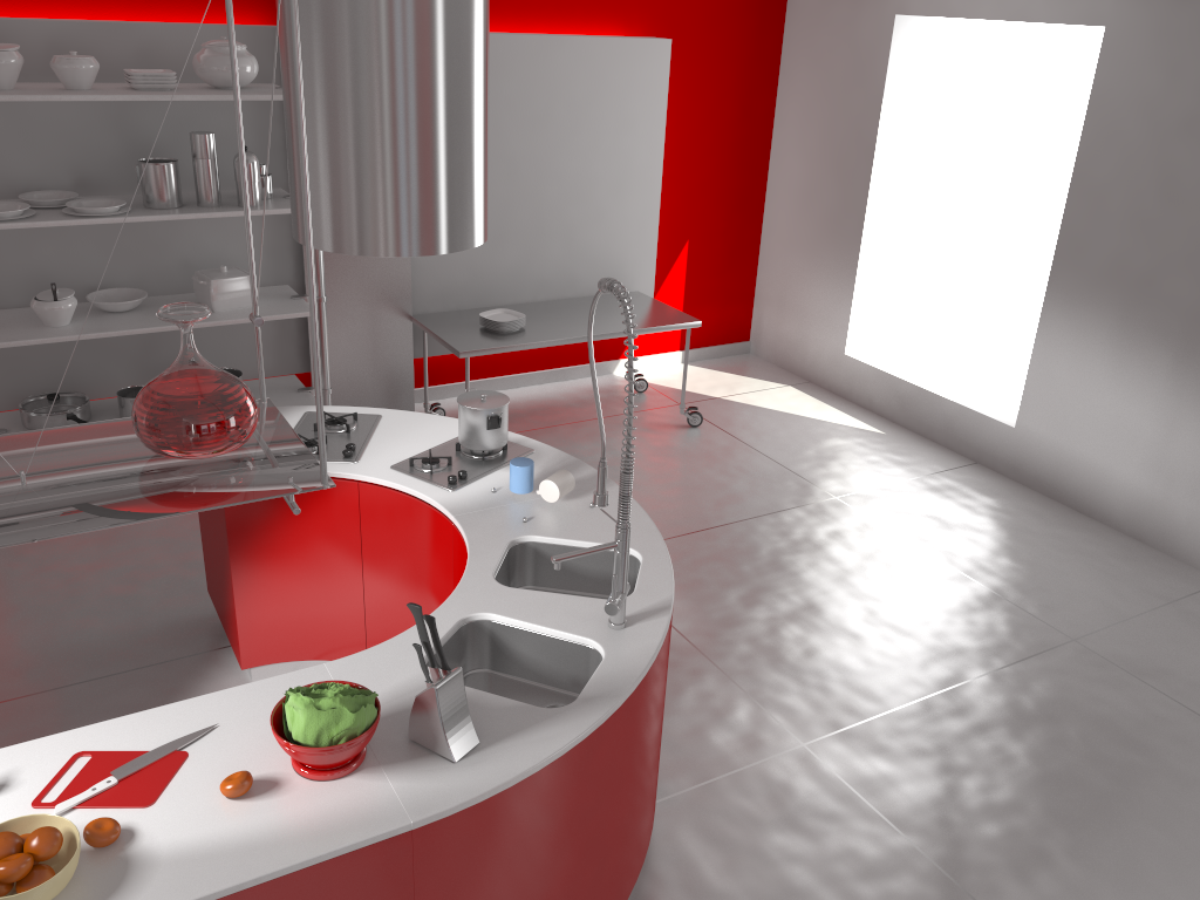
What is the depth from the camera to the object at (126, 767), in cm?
220.5
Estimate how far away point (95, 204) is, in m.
4.593
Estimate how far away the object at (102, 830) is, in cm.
200.5
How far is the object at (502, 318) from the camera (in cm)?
583.8
